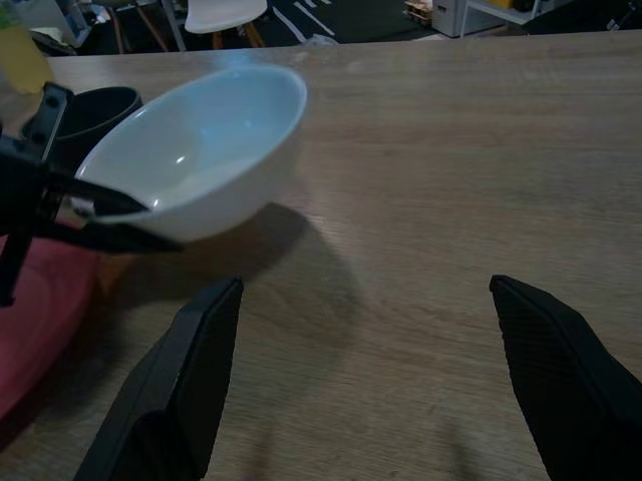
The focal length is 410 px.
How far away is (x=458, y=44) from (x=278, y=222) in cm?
33.3

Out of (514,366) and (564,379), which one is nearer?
(564,379)

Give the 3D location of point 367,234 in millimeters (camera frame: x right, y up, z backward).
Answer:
(27, 1, -250)

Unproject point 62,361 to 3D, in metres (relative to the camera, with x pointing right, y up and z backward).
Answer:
(-0.136, -0.065, -0.213)

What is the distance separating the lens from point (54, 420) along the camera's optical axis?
18.9 cm

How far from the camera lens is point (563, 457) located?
0.248 feet

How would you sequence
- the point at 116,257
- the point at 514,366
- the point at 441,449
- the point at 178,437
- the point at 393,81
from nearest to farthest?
the point at 178,437
the point at 514,366
the point at 441,449
the point at 116,257
the point at 393,81

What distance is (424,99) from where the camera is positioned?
0.374 meters

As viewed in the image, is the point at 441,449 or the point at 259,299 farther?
the point at 259,299

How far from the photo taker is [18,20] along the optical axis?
52.1cm

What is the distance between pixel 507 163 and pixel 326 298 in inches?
6.41

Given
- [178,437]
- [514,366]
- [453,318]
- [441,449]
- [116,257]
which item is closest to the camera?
[178,437]

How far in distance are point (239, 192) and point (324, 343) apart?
0.271 ft

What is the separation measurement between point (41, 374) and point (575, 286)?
10.54 inches

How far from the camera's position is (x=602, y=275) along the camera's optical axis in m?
0.202

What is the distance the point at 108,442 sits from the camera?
0.061m

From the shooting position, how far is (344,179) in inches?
11.67

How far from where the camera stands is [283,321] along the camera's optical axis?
0.212m

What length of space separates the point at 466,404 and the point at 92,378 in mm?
177

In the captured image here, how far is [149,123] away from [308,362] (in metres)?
0.180

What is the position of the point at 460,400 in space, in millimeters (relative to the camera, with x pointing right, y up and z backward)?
(57, -67, -167)

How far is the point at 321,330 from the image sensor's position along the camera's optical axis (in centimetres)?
20.4

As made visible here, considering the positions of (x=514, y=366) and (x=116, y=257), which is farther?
(x=116, y=257)
